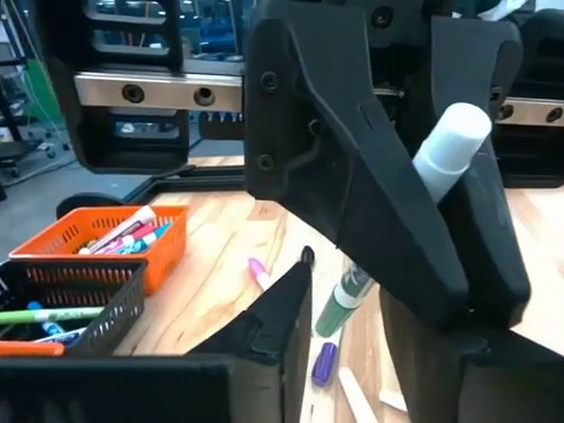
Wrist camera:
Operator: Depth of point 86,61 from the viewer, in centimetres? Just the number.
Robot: 11.8
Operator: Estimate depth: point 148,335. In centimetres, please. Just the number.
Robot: 35.3
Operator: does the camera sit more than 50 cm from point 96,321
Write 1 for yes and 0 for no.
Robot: 0
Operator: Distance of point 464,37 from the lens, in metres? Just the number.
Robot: 0.111
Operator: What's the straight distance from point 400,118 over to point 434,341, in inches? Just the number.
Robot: 2.9
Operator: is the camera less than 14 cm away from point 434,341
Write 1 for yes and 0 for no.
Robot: 1
